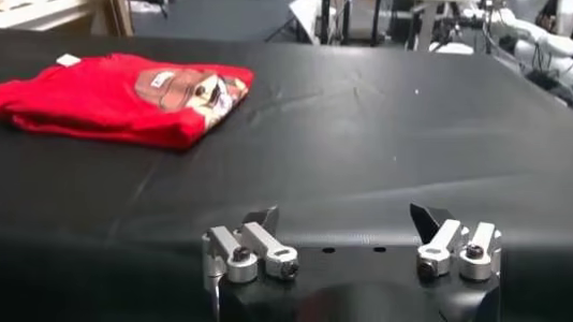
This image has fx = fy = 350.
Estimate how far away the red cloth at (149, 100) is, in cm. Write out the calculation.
Physical size: about 28.3 cm
Opposite edges: (0, 84), (230, 110)
Apparent size = sqrt((230 - 0)^2 + (110 - 84)^2) = 231 px
Distance = focal length * physical size / apparent size = 350 * 28.3 / 231 = 42.9 cm
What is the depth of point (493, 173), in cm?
40.5
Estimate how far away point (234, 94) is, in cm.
49.3
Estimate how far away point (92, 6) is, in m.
1.173
